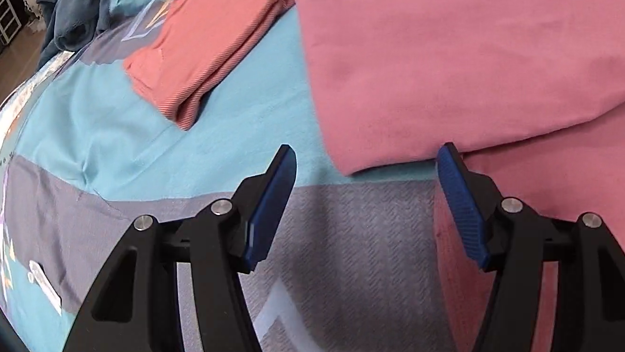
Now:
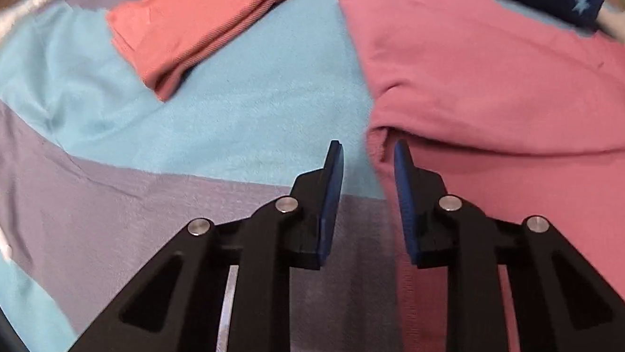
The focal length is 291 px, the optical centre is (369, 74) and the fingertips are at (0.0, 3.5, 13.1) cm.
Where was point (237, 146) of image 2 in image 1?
[259, 155]
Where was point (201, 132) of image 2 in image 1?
[224, 149]
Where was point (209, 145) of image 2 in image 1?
[234, 159]
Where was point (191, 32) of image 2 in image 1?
[203, 60]
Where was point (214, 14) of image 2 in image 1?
[221, 39]
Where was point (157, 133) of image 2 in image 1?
[185, 159]
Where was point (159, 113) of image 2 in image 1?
[184, 140]
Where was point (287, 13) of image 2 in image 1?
[289, 22]
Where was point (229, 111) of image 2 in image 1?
[249, 123]
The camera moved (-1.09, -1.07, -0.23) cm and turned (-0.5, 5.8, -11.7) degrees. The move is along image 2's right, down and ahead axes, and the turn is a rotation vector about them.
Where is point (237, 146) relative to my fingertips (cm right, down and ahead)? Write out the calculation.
Same point in image 1: (259, 155)
Lens distortion: too large to triangulate
Depth by eye ≈ 14.6 cm
Right of the camera ≈ -7.3 cm
Down from the camera ≈ 4.0 cm
From the fingertips = (right, down, depth) - fingertips = (-7.3, 4.0, 14.6) - (0.0, 3.5, 13.1) = (-7.3, 0.5, 1.5) cm
Between the fingers? no
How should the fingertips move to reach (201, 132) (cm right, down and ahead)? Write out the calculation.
Same point in image 1: (224, 149)
Lens distortion: too large to triangulate
Depth by eye ≈ 15.4 cm
Right of the camera ≈ -10.3 cm
Down from the camera ≈ 3.5 cm
From the fingertips = (right, down, depth) - fingertips = (-10.3, 3.5, 15.4) - (0.0, 3.5, 13.1) = (-10.3, 0.0, 2.3) cm
Between the fingers? no
